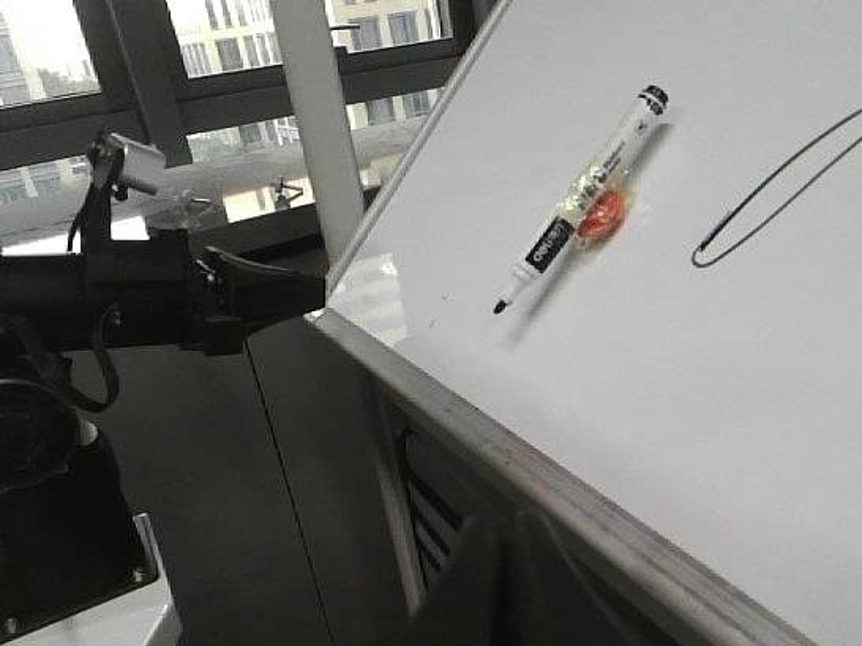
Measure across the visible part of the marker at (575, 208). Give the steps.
True size: about 13.8 cm
Opposite edges: (496, 313), (664, 91)
Size in the image = sqrt((664 - 496)^2 + (313 - 91)^2) = 278 px
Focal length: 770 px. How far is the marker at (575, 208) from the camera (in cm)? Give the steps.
Distance = focal length * true size / size in the image = 770 * 13.8 / 278 = 38.2 cm
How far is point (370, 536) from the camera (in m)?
1.274
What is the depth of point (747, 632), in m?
0.249
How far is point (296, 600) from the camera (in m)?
1.239
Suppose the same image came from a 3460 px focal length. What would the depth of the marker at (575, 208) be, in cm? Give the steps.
Distance = focal length * true size / size in the image = 3460 * 13.8 / 278 = 171.8 cm
